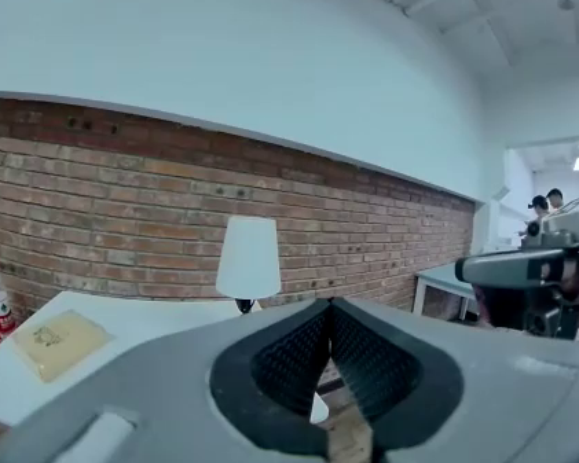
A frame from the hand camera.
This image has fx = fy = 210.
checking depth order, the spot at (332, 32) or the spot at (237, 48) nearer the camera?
The spot at (237, 48).
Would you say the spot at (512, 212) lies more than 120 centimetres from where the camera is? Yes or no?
Yes.
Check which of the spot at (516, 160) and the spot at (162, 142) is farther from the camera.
The spot at (516, 160).
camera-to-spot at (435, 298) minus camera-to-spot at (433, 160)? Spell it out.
Forty-two centimetres.
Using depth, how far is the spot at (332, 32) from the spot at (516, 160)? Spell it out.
Four hundred fifty-two centimetres.
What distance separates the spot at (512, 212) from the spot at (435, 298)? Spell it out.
Two hundred eighty-five centimetres.
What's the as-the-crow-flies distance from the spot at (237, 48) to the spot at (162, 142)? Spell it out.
Forty-six centimetres.
